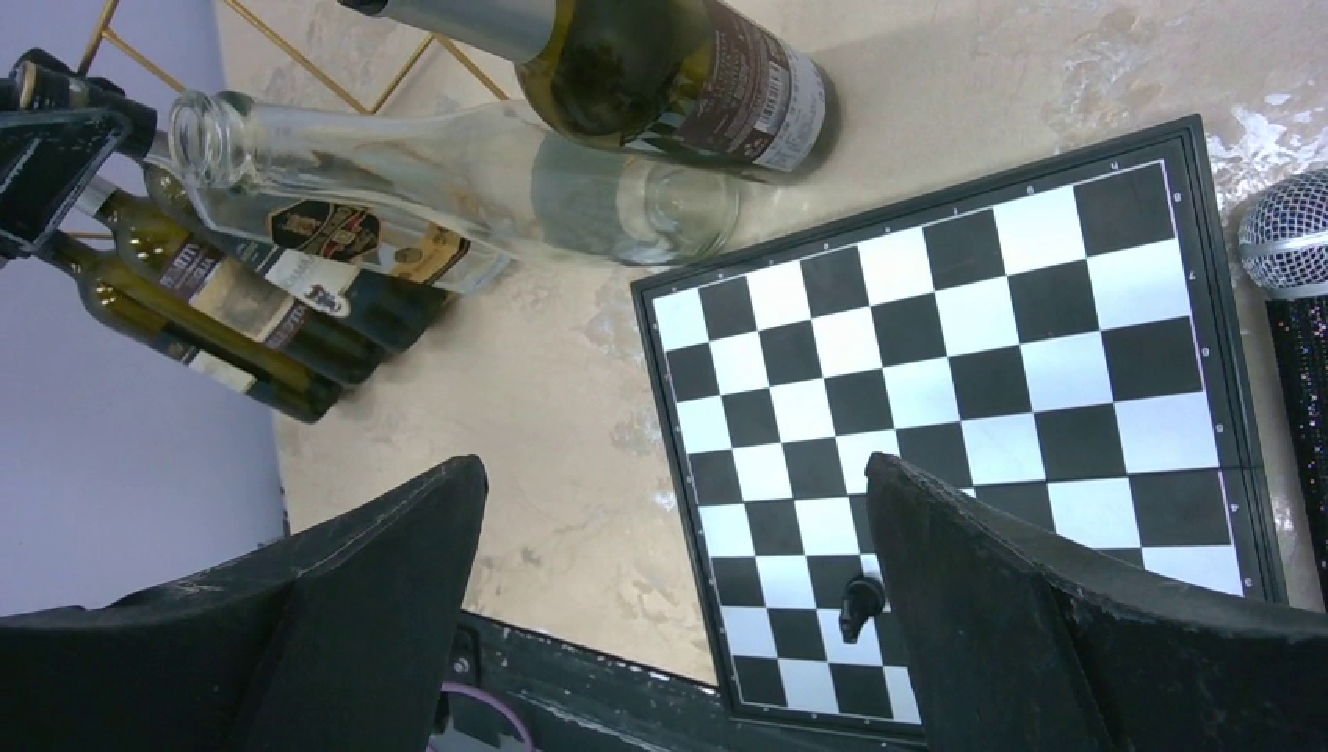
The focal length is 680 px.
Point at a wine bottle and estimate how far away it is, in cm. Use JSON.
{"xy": [476, 171], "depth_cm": 28.9}
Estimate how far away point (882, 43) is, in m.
0.376
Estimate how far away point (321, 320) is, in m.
0.577
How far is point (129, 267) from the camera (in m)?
0.526
